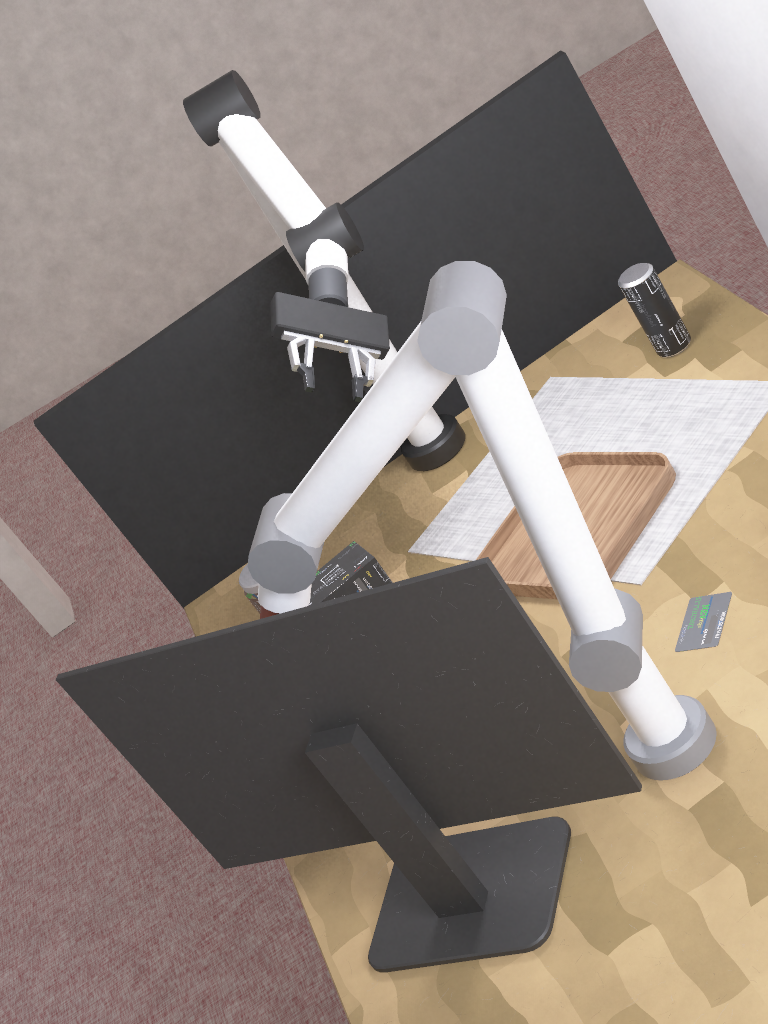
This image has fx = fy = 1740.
length of the can at 654,310	0.5 feet.
nearer the camera, the monitor at 377,751 or the can at 654,310	The monitor.
